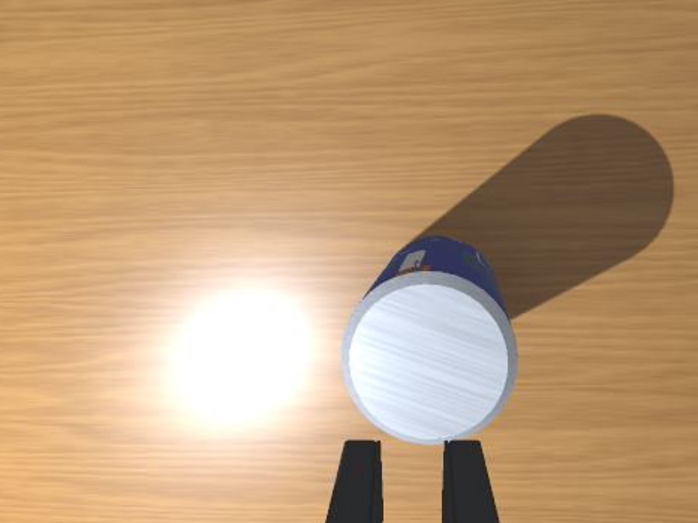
Prompt: What planar move lines the claw up with the spot at pixel (644, 26), no forward motion? Use cm. A rough figure will do. Spell it out.
Response: right: twelve centimetres and up: three centimetres

Prompt: Where does the spot at pixel (234, 243) sit, left or right, with respect to the gripper?
Response: left

Prompt: Report fingertip-to-can located at (432, 345) range. Use cm. A rough figure will do. Spell it out.
Response: eleven centimetres

Prompt: Going 50 centimetres along the direction the fingers point: short of the spot at pixel (234, 243) still?
Response: no

Prompt: Along the viewing direction, how far away is the spot at pixel (644, 26)? Use cm. A rough figure will do. Spell it out.
Response: thirty-two centimetres

